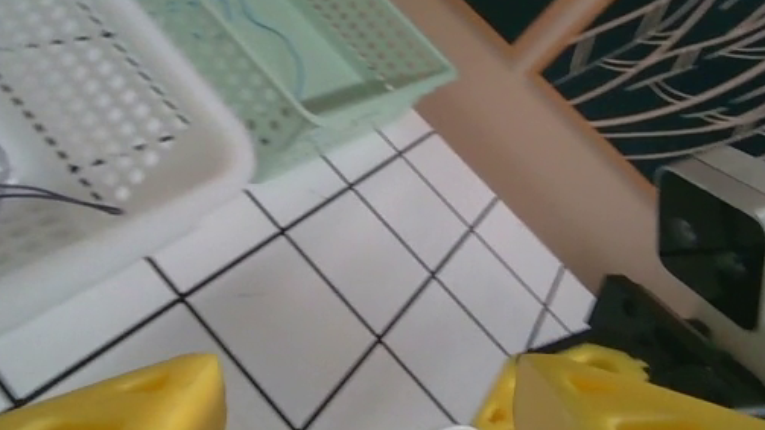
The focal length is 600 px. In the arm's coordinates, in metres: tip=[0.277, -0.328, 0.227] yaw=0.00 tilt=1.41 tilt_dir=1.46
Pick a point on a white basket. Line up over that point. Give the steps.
White basket: pixel (101, 114)
Going straight down, the gripper lands: below the image
Gap right in the image ≈ -0.065 m
Gap up in the image ≈ 0.221 m
Image right, in the arm's axes = (cos(yaw), sin(yaw)) = (cos(0.00), sin(0.00)) = (1.000, 0.000)
Image up, in the arm's axes = (-sin(yaw), cos(yaw)) = (0.000, 1.000)
Move = gap right * image right + gap up * image up = -0.065 * (1.000, 0.000) + 0.221 * (0.000, 1.000) = (-0.065, 0.221) m
New position = tip + move = (0.277, -0.328) + (-0.065, 0.221) = (0.212, -0.107) m
Length of the move = sqrt((-0.065)^2 + 0.221^2) = 0.230 m
Already lined up (within 0.02 m)? 0.230 >= 0.02, so no
